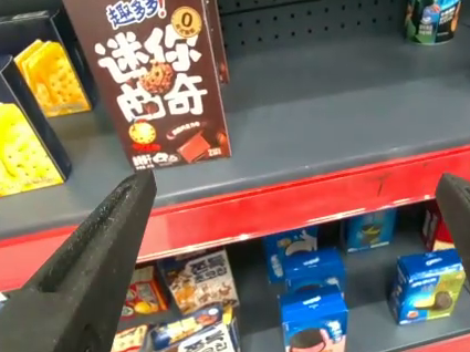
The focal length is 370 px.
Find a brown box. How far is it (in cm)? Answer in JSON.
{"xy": [146, 40], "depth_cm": 24.8}
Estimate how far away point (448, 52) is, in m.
0.467
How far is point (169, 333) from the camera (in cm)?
48.6
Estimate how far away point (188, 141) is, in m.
0.306
